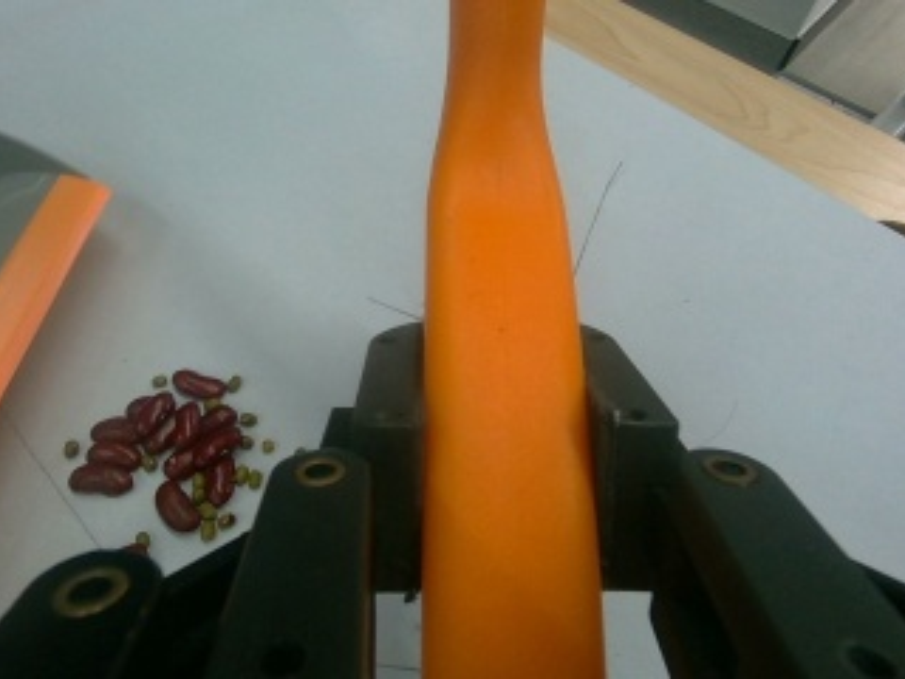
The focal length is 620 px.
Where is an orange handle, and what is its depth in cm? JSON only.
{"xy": [513, 626], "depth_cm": 7.2}
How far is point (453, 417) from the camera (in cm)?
8.5
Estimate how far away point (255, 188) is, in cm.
25.1
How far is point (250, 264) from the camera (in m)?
0.230
